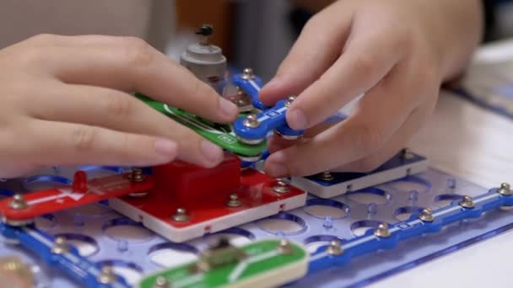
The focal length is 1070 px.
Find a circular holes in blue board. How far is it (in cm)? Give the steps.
Position in the image: (126, 231)
Endpoints: (103, 226), (153, 236)
Size in pixels = sqrt((153 - 103)^2 + (236 - 226)^2) = 51 px
Actual size ≈ 2.0 cm
Distance = focal length * actual size / size in pixels = 1070 * 2.0 / 51 = 42.0 cm
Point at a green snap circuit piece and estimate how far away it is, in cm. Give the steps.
Position in the image: (207, 129)
Endpoints: (136, 95), (259, 154)
Size in pixels = sqrt((259 - 136)^2 + (154 - 95)^2) = 136 px
Actual size ≈ 5.4 cm
Distance = focal length * actual size / size in pixels = 1070 * 5.4 / 136 = 42.5 cm
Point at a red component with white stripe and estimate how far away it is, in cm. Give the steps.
Position in the image: (210, 206)
Endpoints: (110, 206), (305, 193)
Size in pixels = sqrt((305 - 110)^2 + (206 - 193)^2) = 195 px
Actual size ≈ 7.6 cm
Distance = focal length * actual size / size in pixels = 1070 * 7.6 / 195 = 41.7 cm
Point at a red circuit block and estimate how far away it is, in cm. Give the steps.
Position in the image: (197, 179)
Endpoints: (155, 184), (240, 174)
Size in pixels = sqrt((240 - 155)^2 + (184 - 174)^2) = 86 px
Actual size ≈ 3.3 cm
Distance = focal length * actual size / size in pixels = 1070 * 3.3 / 86 = 41.1 cm
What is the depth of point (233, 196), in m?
0.422
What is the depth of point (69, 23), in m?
0.538
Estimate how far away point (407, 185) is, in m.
0.480
